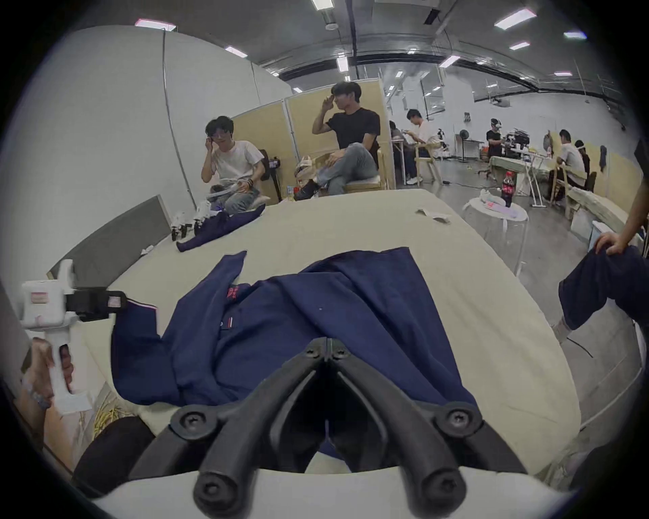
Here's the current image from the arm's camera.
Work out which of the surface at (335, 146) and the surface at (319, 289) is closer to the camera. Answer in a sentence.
Looking at the surface at (335, 146) and the surface at (319, 289), what sits nearer the lens is the surface at (319, 289).
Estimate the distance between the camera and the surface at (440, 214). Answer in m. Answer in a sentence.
The distance between the camera and the surface at (440, 214) comes out to 0.61 m.
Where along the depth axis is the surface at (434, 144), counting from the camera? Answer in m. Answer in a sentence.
The surface at (434, 144) appears at a camera distance of 2.30 m.
